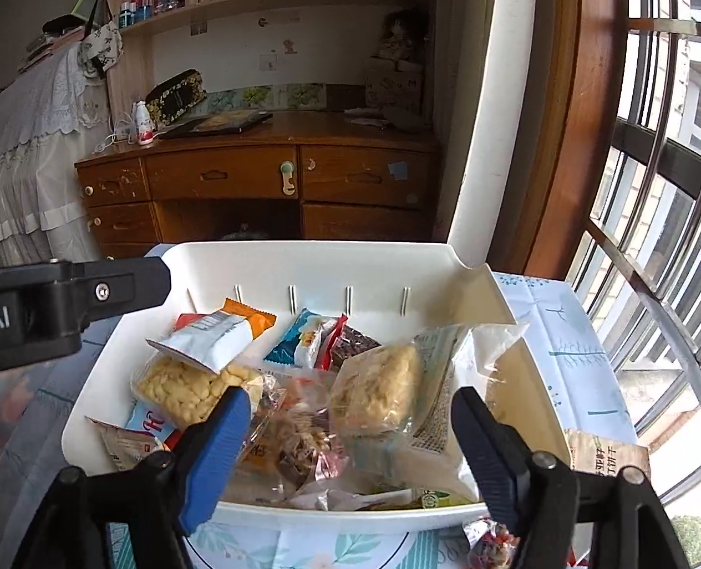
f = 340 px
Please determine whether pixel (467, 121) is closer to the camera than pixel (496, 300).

no

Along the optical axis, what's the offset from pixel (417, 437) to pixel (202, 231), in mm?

1066mm

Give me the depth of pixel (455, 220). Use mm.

613mm

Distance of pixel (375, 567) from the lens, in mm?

171mm

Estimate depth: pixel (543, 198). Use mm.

530mm

